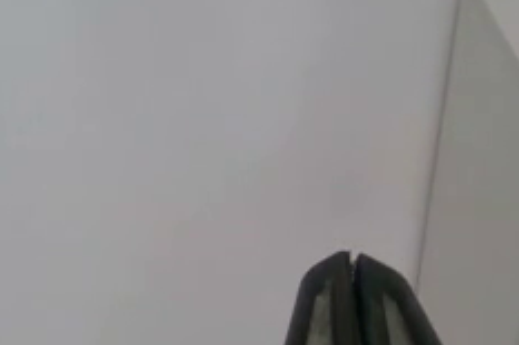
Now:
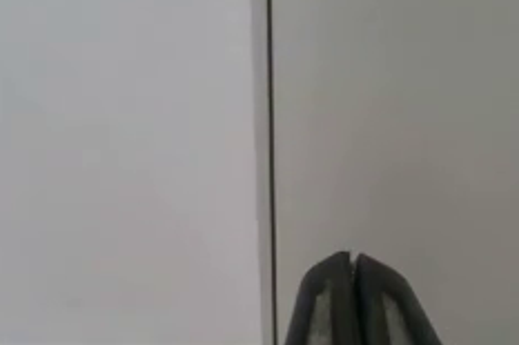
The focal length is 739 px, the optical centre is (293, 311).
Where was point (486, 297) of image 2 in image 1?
out of view
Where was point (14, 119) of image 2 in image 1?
[152, 293]
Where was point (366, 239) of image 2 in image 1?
out of view
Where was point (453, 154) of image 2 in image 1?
out of view
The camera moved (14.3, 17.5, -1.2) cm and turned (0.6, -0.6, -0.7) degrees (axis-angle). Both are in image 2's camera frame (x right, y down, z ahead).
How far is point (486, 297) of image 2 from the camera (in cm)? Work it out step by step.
In image 1: out of view, so can't triangulate
Depth ≈ 51.8 cm
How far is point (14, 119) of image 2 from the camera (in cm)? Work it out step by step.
In image 1: (152, 293)
Lens distortion: small
Without the rotation = (152, 293) rotated by (-0.6, 0.6, 0.7) degrees = (160, 299)
Shift in y = 299 − 119 = 180 px
Pixels from centre = 299 − 311 = -12 px
Depth = (focal length × move down − pixels from centre × move ahead) / shift = (739 × 17.5 − (-12) × (-1.2)) / 180 = (12932.5 − 14.4) / 180 = 12918.1 / 180 = 71.8 cm
